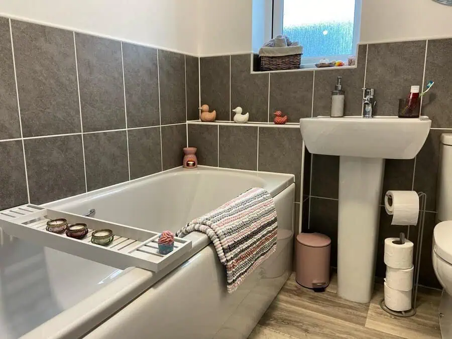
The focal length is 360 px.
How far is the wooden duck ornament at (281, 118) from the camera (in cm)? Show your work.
Opposite edges: (273, 118), (287, 118)
Actual span ≈ 7.8 cm
Span in the image = 287 − 273 = 14 px
Distance = focal length × actual span / span in the image = 360 × 7.8 / 14 = 200.6 cm
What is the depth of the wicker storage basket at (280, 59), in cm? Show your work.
Opposite edges: (258, 55), (302, 53)
Actual span ≈ 25.2 cm
Span in the image = √((302 − 258)² + (55 − 53)²) = 44 px
Distance = focal length × actual span / span in the image = 360 × 25.2 / 44 = 206.2 cm
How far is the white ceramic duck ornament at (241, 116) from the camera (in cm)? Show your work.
Opposite edges: (233, 116), (249, 116)
Actual span ≈ 9.2 cm
Span in the image = 249 − 233 = 16 px
Distance = focal length × actual span / span in the image = 360 × 9.2 / 16 = 207.0 cm
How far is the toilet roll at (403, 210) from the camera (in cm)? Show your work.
Opposite edges: (401, 190), (401, 225)
Actual span ≈ 15.3 cm
Span in the image = 225 − 190 = 35 px
Distance = focal length × actual span / span in the image = 360 × 15.3 / 35 = 157.4 cm
